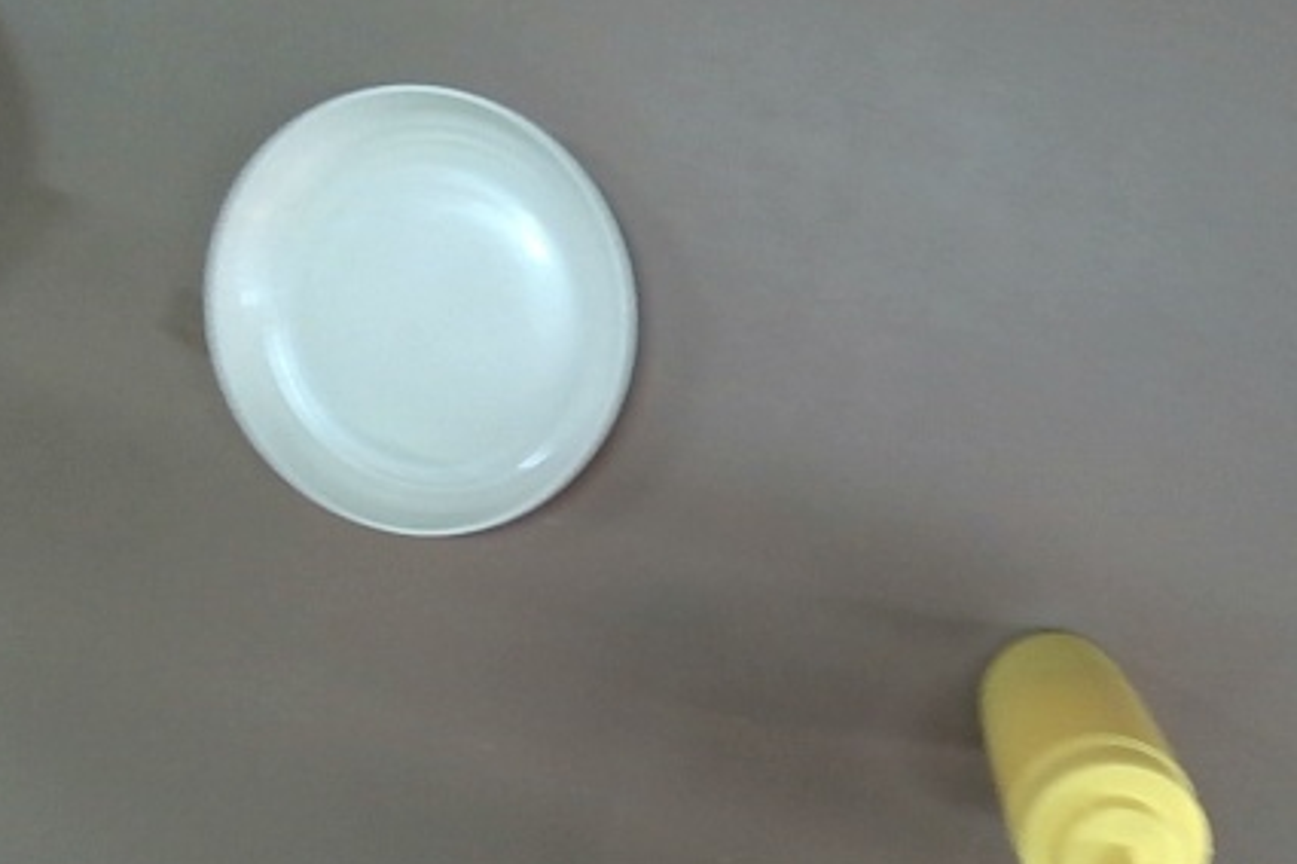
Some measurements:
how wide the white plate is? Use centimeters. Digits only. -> 19.9
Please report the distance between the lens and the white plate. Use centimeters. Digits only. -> 54.6
